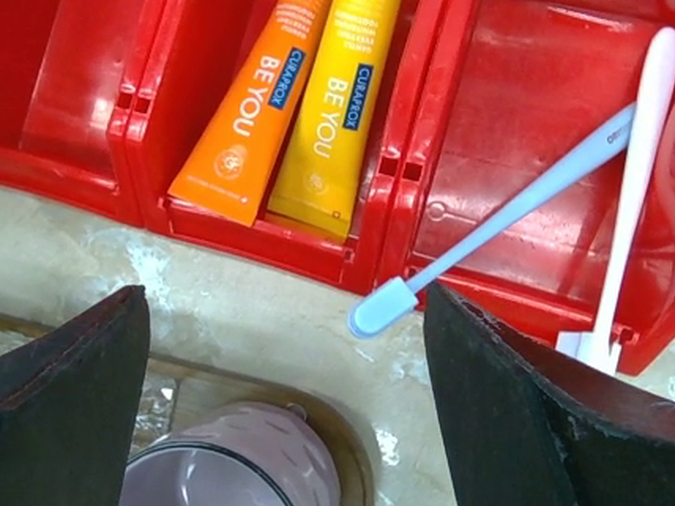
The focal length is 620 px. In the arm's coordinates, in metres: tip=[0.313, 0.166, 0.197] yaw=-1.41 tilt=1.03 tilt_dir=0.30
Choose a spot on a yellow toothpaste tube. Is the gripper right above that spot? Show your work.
Yellow toothpaste tube: pixel (314, 194)
Where the gripper would land: (346, 304)
Error right in the picture ≈ -0.023 m
Error up in the picture ≈ 0.056 m
Picture right, in the arm's axes = (cos(yaw), sin(yaw)) = (cos(-1.41), sin(-1.41)) = (0.160, -0.987)
Picture up, in the arm's axes = (-sin(yaw), cos(yaw)) = (0.987, 0.160)
Move = error right × picture right + error up × picture up = -0.023 × (0.160, -0.987) + 0.056 × (0.987, 0.160) = (0.052, 0.032) m
New position = tip + move = (0.313, 0.166) + (0.052, 0.032) = (0.365, 0.198) m
Distance to move = √(0.052² + 0.032²) = 0.061 m
Lined up (within 0.02 m)? 0.061 ≥ 0.02, so no
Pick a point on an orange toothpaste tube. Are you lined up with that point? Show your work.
Orange toothpaste tube: pixel (223, 178)
Where the gripper would land: (346, 304)
Error right in the picture ≈ -0.061 m
Error up in the picture ≈ 0.060 m
Picture right, in the arm's axes = (cos(yaw), sin(yaw)) = (cos(-1.41), sin(-1.41)) = (0.160, -0.987)
Picture up, in the arm's axes = (-sin(yaw), cos(yaw)) = (0.987, 0.160)
Move = error right × picture right + error up × picture up = -0.061 × (0.160, -0.987) + 0.060 × (0.987, 0.160) = (0.049, 0.070) m
New position = tip + move = (0.313, 0.166) + (0.049, 0.070) = (0.362, 0.236) m
Distance to move = √(0.049² + 0.070²) = 0.085 m
Lined up (within 0.02 m)? 0.085 ≥ 0.02, so no
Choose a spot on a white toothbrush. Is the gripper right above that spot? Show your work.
White toothbrush: pixel (595, 349)
Where the gripper would land: (346, 304)
Error right in the picture ≈ 0.098 m
Error up in the picture ≈ -0.018 m
Picture right, in the arm's axes = (cos(yaw), sin(yaw)) = (cos(-1.41), sin(-1.41)) = (0.160, -0.987)
Picture up, in the arm's axes = (-sin(yaw), cos(yaw)) = (0.987, 0.160)
Move = error right × picture right + error up × picture up = 0.098 × (0.160, -0.987) + (-0.018) × (0.987, 0.160) = (-0.002, -0.100) m
New position = tip + move = (0.313, 0.166) + (-0.002, -0.100) = (0.311, 0.066) m
Distance to move = √((-0.002)² + (-0.100)²) = 0.100 m
Lined up (within 0.02 m)? 0.100 ≥ 0.02, so no
